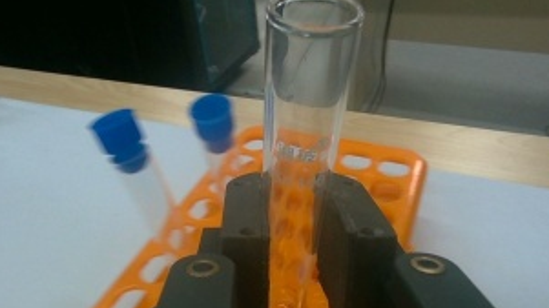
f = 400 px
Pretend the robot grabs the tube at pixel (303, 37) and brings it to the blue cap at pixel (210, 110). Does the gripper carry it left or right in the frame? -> left
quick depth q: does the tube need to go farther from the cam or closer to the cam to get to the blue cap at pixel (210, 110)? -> farther
